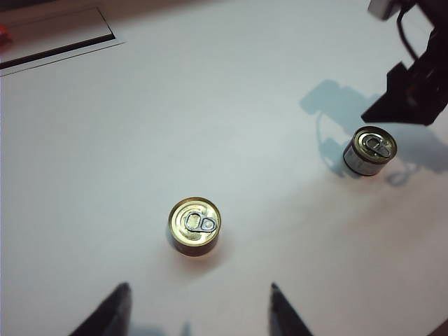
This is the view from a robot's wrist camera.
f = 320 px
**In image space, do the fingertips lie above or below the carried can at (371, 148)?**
Below.

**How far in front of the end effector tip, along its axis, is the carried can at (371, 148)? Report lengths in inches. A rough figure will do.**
12 inches.

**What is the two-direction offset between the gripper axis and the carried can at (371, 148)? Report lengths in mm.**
Right: 181 millimetres, down: 90 millimetres.

